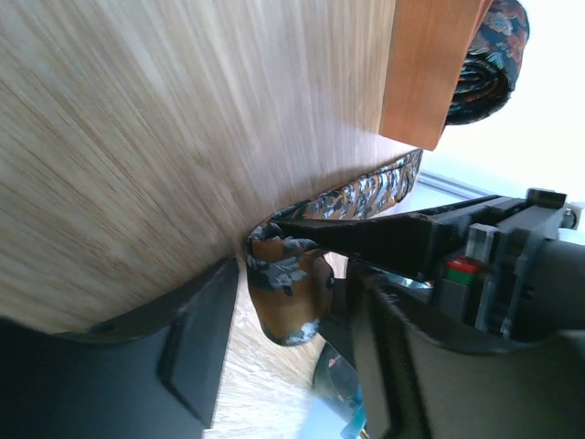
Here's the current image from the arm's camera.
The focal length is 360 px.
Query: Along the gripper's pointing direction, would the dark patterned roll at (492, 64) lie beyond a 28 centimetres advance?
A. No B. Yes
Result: A.
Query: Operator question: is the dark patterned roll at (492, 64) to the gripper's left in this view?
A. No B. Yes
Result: A.
